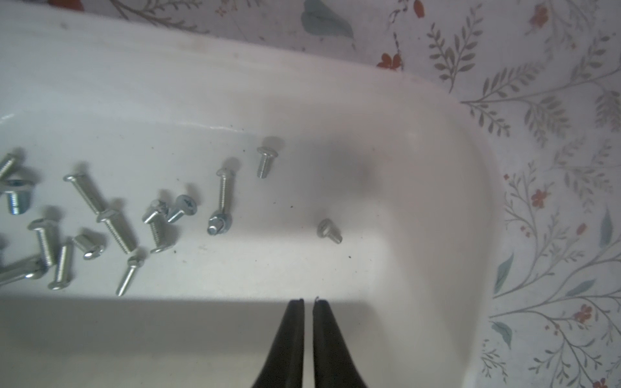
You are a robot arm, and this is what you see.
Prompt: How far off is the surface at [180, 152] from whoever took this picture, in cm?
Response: ~11.8 cm

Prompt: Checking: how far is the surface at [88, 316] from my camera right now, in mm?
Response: ~124 mm

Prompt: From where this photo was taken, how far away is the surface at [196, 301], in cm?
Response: ~13.1 cm

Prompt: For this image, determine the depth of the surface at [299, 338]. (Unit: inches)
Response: ~2.9 in

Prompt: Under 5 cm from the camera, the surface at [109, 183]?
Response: nope

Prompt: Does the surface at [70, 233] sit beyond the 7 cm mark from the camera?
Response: yep

